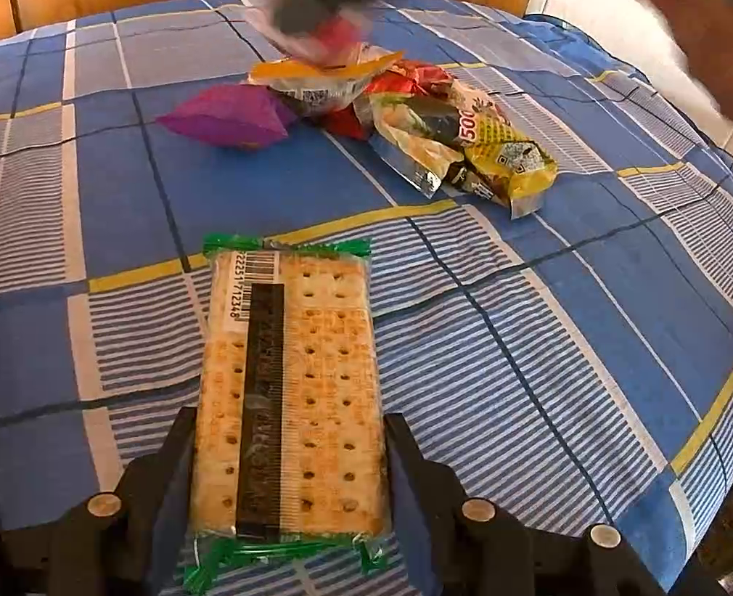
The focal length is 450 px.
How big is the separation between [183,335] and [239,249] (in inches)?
1.34

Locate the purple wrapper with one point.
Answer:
(230, 123)

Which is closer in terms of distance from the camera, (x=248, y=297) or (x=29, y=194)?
(x=248, y=297)

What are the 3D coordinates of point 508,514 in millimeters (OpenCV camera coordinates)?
(28, 40, 75)

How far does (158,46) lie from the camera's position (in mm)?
271

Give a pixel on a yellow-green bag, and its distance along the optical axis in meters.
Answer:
(465,143), 0.209 meters

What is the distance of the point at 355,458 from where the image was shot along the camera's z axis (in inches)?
4.04

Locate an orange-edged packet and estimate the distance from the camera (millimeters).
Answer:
[321, 77], 194 millimeters

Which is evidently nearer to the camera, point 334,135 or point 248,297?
point 248,297

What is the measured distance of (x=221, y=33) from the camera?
301 millimetres

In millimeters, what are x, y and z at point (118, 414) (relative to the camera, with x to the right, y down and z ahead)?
(-70, 34, 110)

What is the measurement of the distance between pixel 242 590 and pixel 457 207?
18.1cm

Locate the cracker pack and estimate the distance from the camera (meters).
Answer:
[289,385], 0.111 meters

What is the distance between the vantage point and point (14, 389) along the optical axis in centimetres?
10.3

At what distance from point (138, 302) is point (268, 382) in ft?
0.199

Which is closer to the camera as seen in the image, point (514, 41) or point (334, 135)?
point (334, 135)

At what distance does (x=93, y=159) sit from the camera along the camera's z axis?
0.586 feet

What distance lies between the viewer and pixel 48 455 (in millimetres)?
95

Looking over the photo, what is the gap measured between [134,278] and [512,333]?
141 mm

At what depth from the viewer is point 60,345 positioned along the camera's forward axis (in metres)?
0.118

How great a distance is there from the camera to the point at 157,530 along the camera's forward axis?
65mm
